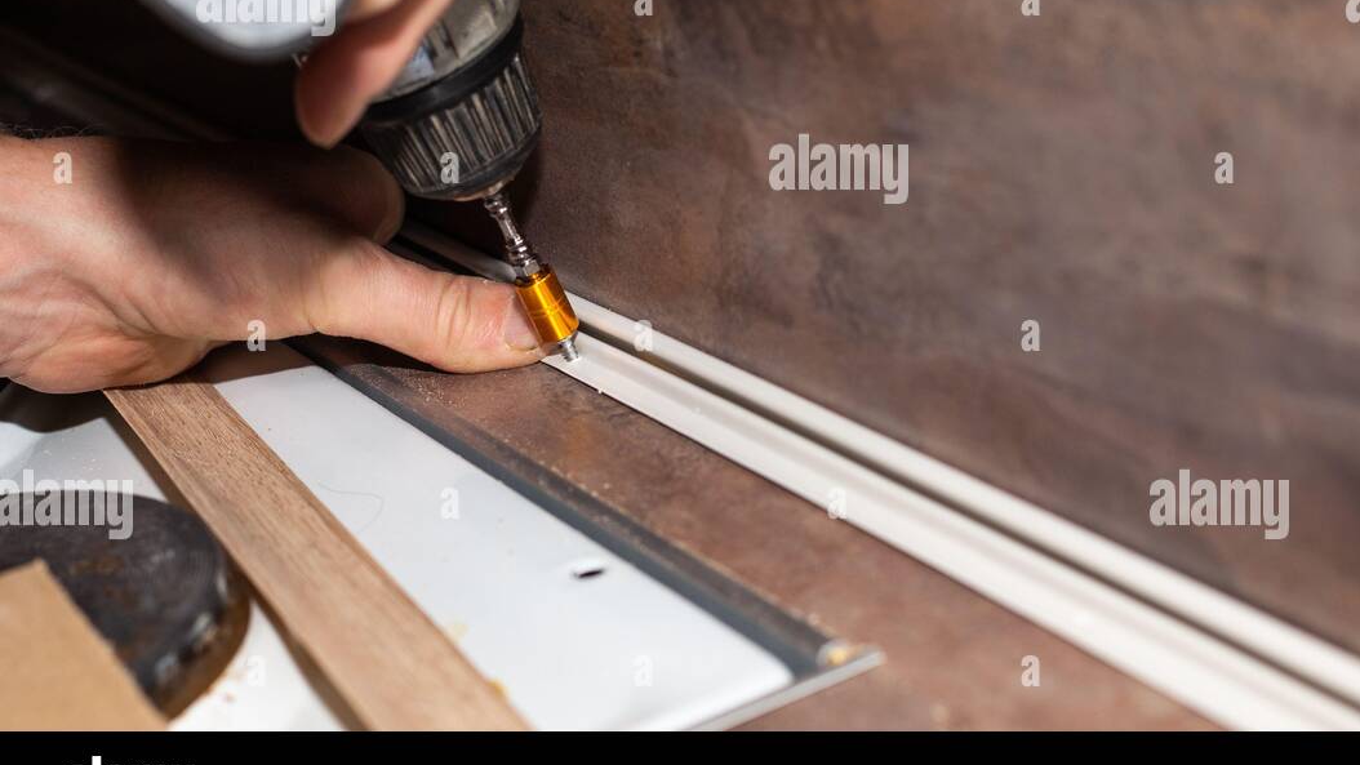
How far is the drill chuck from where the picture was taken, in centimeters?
59
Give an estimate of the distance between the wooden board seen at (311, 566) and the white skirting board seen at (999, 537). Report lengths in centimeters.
18
